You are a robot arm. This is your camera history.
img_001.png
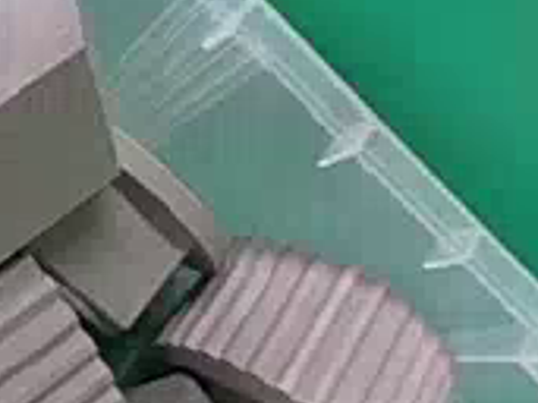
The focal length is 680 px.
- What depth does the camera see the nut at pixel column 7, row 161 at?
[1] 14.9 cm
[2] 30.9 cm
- [1] 14.9 cm
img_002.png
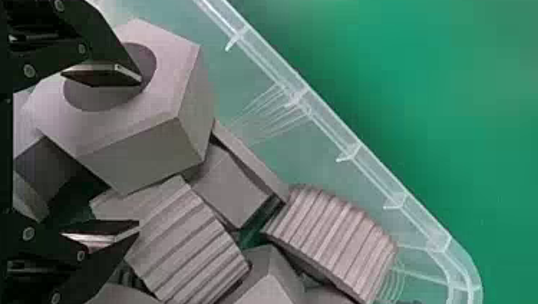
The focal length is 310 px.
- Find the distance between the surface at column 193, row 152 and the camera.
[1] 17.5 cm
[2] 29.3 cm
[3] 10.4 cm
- [1] 17.5 cm
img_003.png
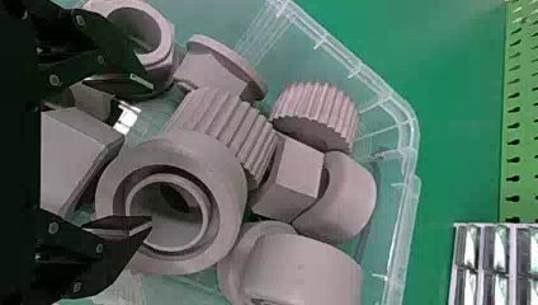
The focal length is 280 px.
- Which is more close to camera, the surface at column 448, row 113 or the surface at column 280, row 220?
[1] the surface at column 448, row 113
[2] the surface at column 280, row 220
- [2] the surface at column 280, row 220
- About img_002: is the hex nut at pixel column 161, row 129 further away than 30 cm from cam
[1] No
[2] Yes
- [1] No
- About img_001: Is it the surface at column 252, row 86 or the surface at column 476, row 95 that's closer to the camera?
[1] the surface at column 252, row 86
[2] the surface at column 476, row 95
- [1] the surface at column 252, row 86
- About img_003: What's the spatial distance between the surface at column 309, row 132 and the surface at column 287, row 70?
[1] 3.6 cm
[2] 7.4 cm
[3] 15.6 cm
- [2] 7.4 cm
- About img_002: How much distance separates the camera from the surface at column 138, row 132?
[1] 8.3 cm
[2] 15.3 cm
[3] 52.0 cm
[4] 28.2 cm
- [2] 15.3 cm
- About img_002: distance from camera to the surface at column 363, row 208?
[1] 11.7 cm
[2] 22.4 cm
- [2] 22.4 cm
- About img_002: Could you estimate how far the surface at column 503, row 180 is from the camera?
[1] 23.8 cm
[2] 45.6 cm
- [2] 45.6 cm
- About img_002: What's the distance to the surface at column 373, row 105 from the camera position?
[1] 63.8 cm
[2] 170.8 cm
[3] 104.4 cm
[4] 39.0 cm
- [4] 39.0 cm
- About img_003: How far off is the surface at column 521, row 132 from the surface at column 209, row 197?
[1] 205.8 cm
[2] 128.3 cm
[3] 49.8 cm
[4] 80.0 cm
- [4] 80.0 cm
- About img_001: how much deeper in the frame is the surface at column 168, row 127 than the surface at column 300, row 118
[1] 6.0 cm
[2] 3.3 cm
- [2] 3.3 cm
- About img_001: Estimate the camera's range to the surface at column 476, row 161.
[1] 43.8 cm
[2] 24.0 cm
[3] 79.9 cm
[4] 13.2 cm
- [1] 43.8 cm
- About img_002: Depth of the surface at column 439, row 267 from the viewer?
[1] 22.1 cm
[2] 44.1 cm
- [1] 22.1 cm
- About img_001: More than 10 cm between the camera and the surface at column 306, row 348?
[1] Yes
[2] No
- [1] Yes
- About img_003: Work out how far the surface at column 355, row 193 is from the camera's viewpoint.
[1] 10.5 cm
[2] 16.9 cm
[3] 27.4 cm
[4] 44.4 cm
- [3] 27.4 cm
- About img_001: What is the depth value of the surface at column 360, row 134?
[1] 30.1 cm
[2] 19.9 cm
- [2] 19.9 cm
